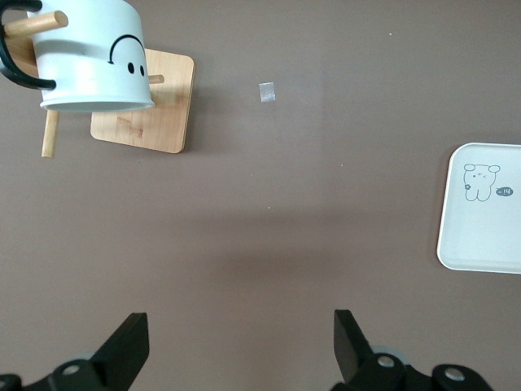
> Give the two-axis move, ignoring depth, that centers the gripper on the mug near <91, 61>. (in m) Digits only. Count right and down as positive.
[-0.127, -0.164]
> How far in front of the end effector tip, along its axis, is the mug near <91, 61>, in m? Digits only.
0.099
